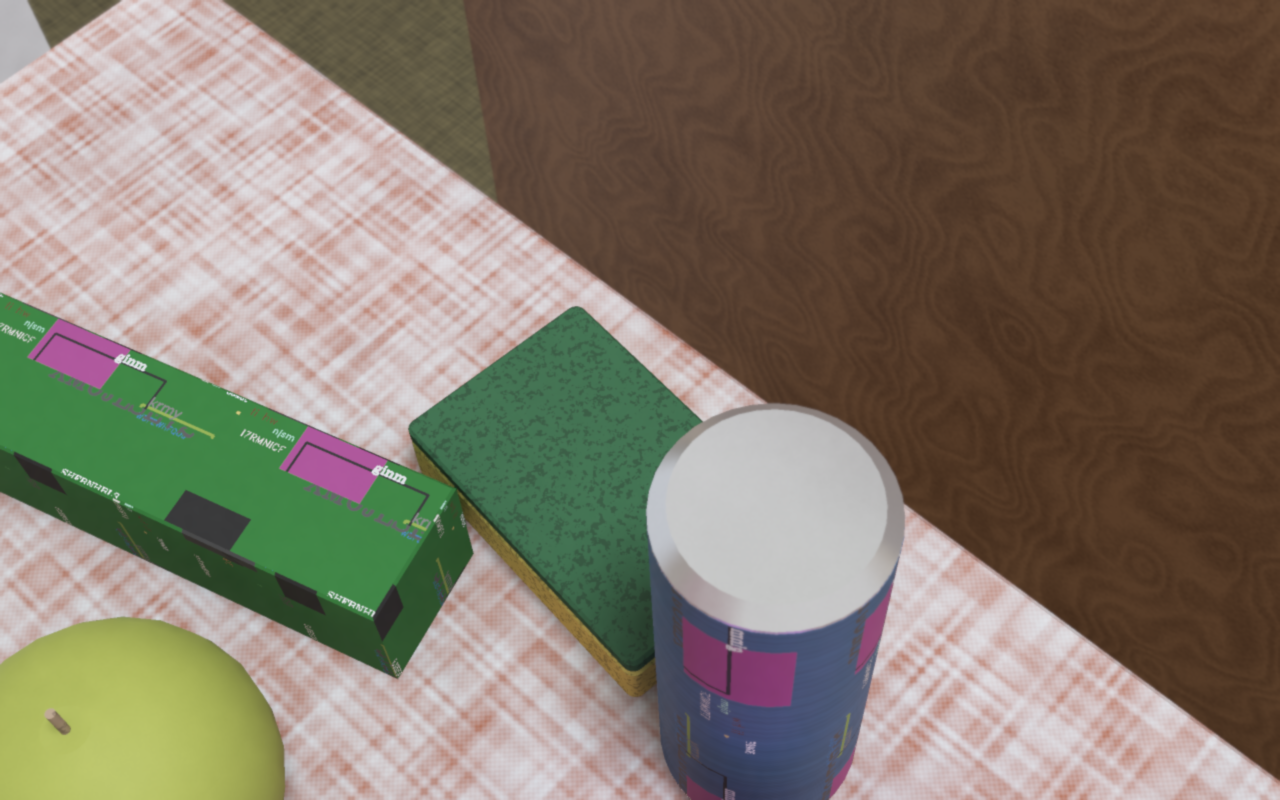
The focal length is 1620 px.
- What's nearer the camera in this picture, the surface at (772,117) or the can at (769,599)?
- The can at (769,599)
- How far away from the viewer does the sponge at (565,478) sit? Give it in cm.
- 45.8 cm
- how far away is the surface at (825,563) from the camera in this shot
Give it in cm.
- 32.2 cm
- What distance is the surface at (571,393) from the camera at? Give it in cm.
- 47.3 cm
